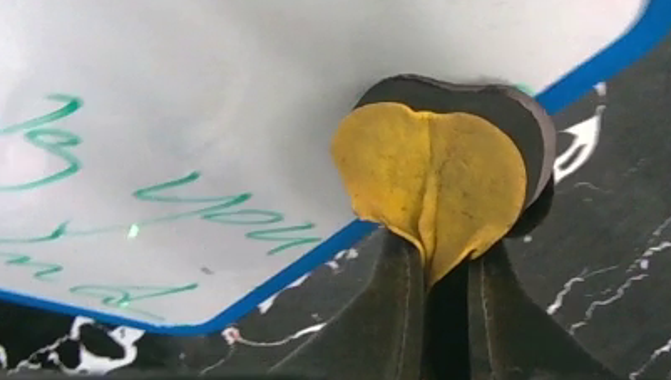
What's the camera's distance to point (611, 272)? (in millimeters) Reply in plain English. Seen from the camera, point (611, 272) lies at a depth of 249 mm.
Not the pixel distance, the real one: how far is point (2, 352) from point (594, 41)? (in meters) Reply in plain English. Point (594, 41) lies at a distance from point (2, 352) of about 0.230 m.
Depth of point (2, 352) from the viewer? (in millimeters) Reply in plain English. In this image, the depth of point (2, 352) is roughly 266 mm.
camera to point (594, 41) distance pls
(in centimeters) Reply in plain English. From the viewpoint of this photo, point (594, 41) is 10.8 cm away.
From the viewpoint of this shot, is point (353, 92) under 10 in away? Yes.
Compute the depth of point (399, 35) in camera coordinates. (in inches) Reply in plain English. Point (399, 35) sits 4.5 in from the camera.
